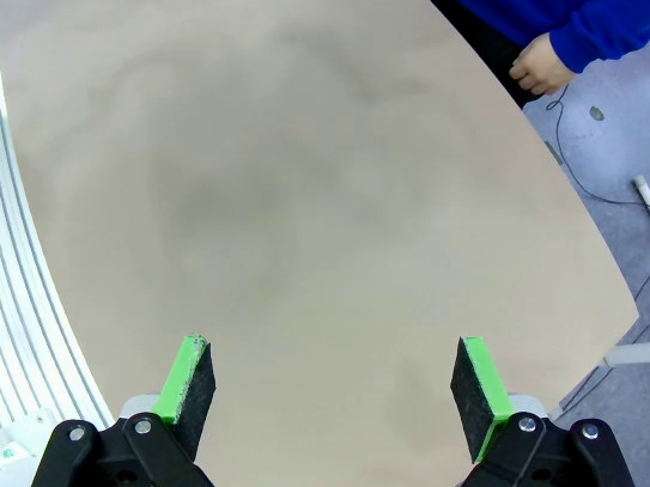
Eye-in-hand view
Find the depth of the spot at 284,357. Somewhere near 41.2 centimetres.
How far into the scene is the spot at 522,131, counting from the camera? Estimated at 51.1 centimetres.
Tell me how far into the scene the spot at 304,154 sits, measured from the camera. Estimated at 46.8 centimetres.
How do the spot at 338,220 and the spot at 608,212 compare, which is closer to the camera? The closer one is the spot at 338,220.
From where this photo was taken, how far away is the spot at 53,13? 49.2 centimetres.
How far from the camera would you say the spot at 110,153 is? Its depth is about 44.6 centimetres.
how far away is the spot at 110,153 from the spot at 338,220 roughly 27.0 centimetres
